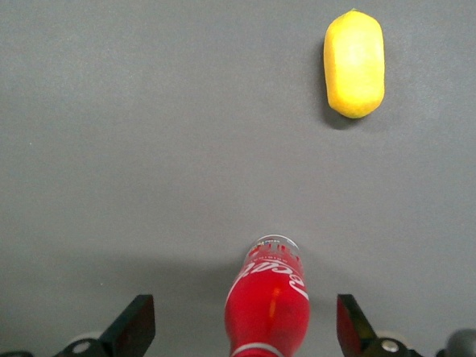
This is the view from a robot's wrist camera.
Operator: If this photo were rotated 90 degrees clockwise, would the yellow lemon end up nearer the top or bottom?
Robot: bottom
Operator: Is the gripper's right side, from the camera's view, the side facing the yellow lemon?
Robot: yes
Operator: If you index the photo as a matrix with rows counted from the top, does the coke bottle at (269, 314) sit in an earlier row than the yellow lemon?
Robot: no
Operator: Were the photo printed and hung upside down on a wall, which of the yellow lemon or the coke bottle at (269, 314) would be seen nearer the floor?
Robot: the yellow lemon
